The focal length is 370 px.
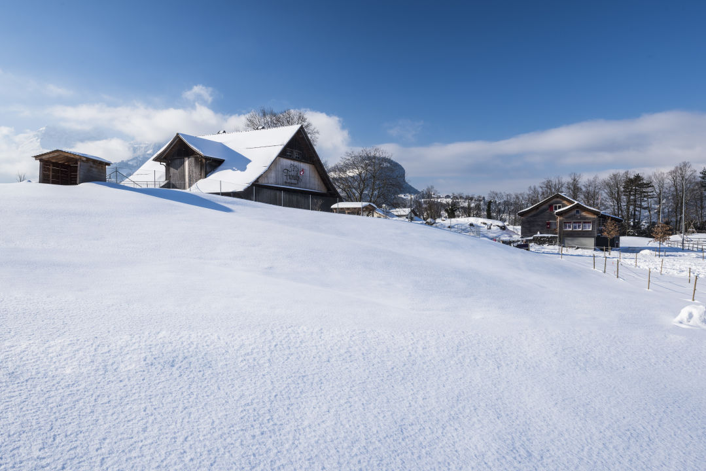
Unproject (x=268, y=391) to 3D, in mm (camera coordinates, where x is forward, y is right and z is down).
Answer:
(3525, -812, 1501)

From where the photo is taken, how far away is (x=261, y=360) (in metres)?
4.09

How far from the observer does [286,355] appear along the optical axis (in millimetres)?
4258

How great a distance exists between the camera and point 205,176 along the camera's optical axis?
2973 cm

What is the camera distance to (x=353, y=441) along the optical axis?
3.01 metres

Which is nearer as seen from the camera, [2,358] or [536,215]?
[2,358]

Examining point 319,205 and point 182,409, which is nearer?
point 182,409

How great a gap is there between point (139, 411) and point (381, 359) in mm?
2540

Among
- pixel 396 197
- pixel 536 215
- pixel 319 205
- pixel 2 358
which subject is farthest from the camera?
pixel 396 197

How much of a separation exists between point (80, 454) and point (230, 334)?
2120 mm

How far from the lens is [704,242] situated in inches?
2110

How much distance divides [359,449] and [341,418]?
0.38 m

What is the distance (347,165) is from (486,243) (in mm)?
38891

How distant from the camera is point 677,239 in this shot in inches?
2190

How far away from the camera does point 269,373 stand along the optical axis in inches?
151

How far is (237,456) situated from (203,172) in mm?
29946

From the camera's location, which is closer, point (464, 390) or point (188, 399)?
point (188, 399)

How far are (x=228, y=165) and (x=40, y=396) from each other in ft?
97.5

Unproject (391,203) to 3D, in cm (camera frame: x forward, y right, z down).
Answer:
(5969, 629, -527)

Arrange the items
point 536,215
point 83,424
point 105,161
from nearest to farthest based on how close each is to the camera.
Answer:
point 83,424 < point 105,161 < point 536,215

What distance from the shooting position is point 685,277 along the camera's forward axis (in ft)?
69.7

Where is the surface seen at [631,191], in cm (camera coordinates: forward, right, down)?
(7394, 5622, -891)

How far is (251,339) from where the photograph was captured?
14.9 feet
